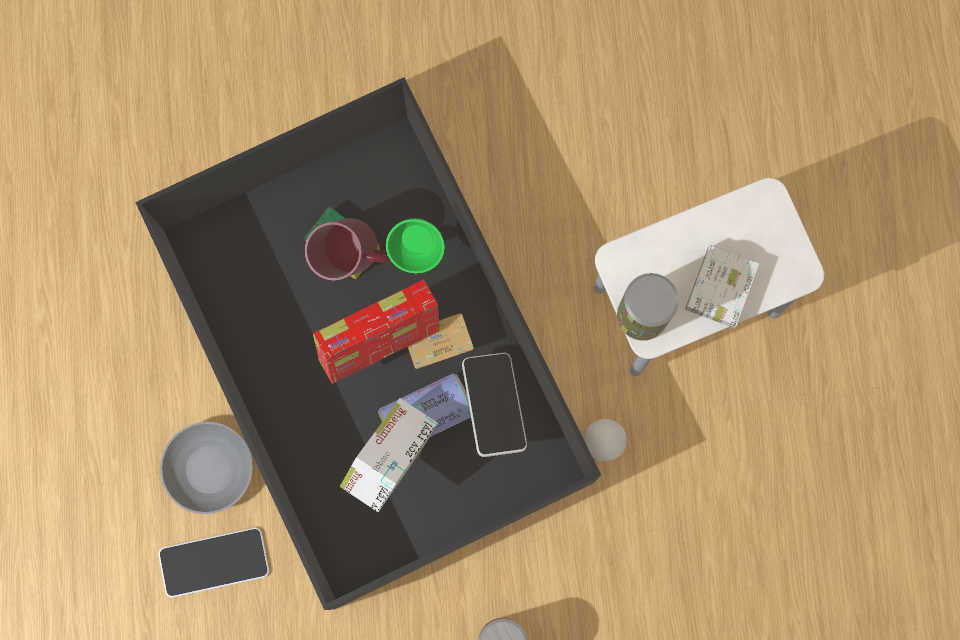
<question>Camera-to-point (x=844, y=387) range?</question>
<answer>Point (x=844, y=387) sits about 2.43 metres away.</answer>
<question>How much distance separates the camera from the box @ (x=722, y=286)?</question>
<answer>2.18 metres from the camera.</answer>
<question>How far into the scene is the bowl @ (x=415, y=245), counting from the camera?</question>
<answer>Depth: 2.35 metres.</answer>
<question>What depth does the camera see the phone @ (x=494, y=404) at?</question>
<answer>The camera is 2.36 metres from the phone @ (x=494, y=404).</answer>
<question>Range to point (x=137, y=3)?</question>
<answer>Roughly 2.52 metres.</answer>
